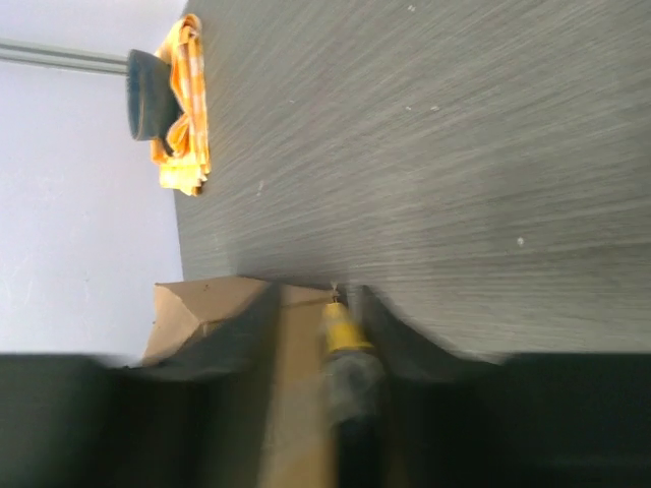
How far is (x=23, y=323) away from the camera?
711 millimetres

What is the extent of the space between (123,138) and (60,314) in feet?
1.207

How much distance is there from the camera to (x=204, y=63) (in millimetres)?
566

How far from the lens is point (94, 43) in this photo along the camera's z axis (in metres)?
0.755

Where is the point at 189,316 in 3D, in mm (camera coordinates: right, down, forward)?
(-96, 51, 279)

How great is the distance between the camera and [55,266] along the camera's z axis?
0.742 m

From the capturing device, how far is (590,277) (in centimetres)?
16.7

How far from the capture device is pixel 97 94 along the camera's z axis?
0.798 metres

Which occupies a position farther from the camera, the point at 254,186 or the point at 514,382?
the point at 254,186

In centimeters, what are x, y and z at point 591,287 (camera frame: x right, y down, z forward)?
(11.2, 1.9, 16.7)

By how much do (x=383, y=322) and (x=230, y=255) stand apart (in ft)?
1.543

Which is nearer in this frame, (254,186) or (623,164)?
(623,164)

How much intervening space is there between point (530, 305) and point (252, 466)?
160 mm

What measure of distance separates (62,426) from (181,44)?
25.14 inches

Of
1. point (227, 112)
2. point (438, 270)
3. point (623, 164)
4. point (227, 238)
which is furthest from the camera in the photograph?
point (227, 238)

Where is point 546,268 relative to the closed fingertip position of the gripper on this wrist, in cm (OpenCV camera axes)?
(10.4, -0.6, 3.3)

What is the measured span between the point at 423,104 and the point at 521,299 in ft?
0.406

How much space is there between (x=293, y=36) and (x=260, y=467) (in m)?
0.357

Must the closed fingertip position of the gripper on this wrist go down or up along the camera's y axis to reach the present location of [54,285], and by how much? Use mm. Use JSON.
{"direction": "down", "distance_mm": 60}

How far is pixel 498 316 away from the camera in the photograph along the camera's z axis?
20.6 cm

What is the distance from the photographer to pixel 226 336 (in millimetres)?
91

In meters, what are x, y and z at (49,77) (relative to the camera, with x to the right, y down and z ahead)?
(-0.532, -0.318, 0.755)

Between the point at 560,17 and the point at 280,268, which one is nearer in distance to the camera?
the point at 560,17

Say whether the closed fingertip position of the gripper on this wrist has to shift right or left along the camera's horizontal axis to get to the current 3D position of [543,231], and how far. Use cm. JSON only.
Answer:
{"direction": "right", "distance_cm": 10.3}

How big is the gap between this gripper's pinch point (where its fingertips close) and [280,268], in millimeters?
274

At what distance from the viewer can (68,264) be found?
753mm

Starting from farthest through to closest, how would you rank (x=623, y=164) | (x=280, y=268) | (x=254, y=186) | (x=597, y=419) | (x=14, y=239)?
1. (x=14, y=239)
2. (x=254, y=186)
3. (x=280, y=268)
4. (x=623, y=164)
5. (x=597, y=419)
